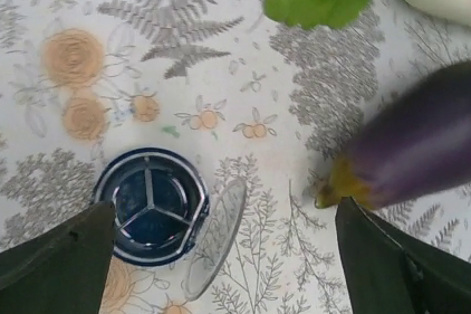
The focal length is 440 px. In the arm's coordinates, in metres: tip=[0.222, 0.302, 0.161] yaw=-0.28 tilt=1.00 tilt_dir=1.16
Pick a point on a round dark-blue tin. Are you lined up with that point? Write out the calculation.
Round dark-blue tin: pixel (156, 191)
Spot straight below the gripper: (187, 208)
Error right in the image ≈ -0.020 m
Error up in the image ≈ 0.011 m
Image right, in the arm's axes = (cos(yaw), sin(yaw)) = (cos(-0.28), sin(-0.28)) = (0.961, -0.276)
Image up, in the arm's axes = (-sin(yaw), cos(yaw)) = (0.276, 0.961)
Move = error right · image right + error up · image up = -0.020 · (0.961, -0.276) + 0.011 · (0.276, 0.961) = (-0.016, 0.016) m
Target = tip + move = (0.222, 0.302) + (-0.016, 0.016) = (0.206, 0.318) m
Length of the move = √((-0.016)² + 0.016²) = 0.023 m
Lined up (within 0.02 m)? 0.023 ≥ 0.02, so no
